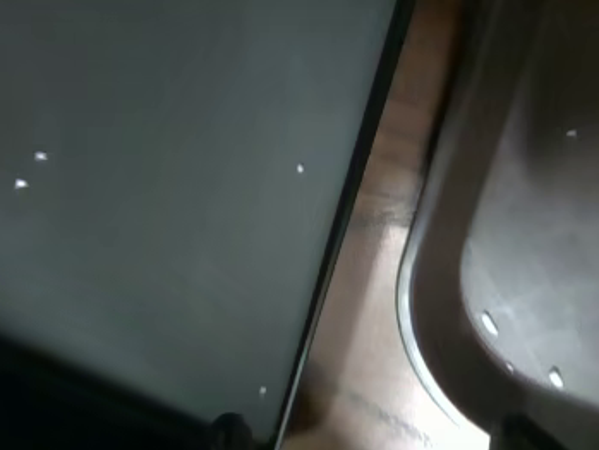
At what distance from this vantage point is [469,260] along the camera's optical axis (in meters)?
0.14

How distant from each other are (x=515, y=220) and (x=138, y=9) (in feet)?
0.36

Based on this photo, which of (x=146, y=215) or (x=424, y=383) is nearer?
(x=424, y=383)

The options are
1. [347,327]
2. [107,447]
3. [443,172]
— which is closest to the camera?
[443,172]

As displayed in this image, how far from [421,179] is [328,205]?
26mm

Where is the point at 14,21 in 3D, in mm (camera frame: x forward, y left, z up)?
(163, 77, 55)

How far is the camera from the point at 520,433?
3.04 inches

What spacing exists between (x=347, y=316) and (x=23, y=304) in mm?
115

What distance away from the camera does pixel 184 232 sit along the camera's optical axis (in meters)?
0.17

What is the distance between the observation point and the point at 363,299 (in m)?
0.15

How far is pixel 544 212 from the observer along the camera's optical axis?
129 millimetres

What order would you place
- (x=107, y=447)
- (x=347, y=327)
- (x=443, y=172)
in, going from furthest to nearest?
1. (x=107, y=447)
2. (x=347, y=327)
3. (x=443, y=172)

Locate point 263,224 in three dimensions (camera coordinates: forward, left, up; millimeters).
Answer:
(157, 9, 0)

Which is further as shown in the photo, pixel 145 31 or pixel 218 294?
pixel 218 294

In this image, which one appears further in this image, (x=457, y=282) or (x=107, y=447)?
(x=107, y=447)

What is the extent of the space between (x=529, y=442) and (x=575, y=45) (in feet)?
0.28

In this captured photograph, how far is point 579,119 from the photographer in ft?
0.39

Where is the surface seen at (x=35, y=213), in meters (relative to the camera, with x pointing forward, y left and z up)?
(0.184, 0.082, 0.003)

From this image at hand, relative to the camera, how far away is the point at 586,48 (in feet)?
0.38

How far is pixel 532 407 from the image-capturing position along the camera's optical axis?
145mm

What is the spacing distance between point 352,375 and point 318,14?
0.10 meters

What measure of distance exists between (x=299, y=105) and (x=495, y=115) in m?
0.05

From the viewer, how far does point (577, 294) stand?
0.13m
